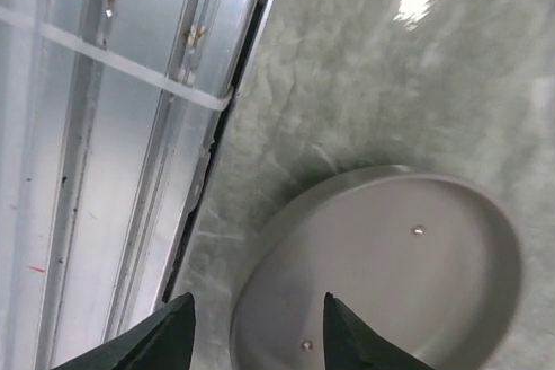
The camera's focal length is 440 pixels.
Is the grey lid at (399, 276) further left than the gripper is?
nope
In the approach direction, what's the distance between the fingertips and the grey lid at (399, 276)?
The grey lid at (399, 276) is 2.6 centimeters ahead.
